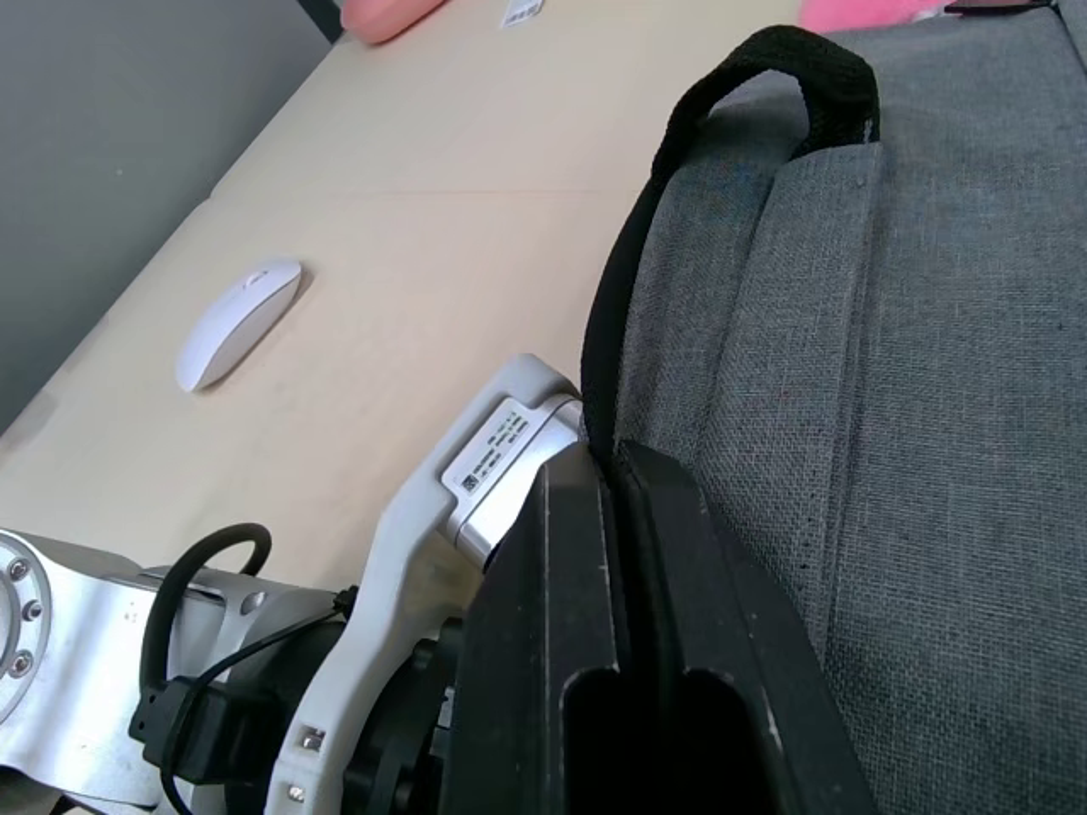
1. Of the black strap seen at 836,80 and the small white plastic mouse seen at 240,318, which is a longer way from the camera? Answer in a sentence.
My answer is the small white plastic mouse.
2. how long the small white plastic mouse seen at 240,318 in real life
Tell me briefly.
Around 11 cm, longest side.
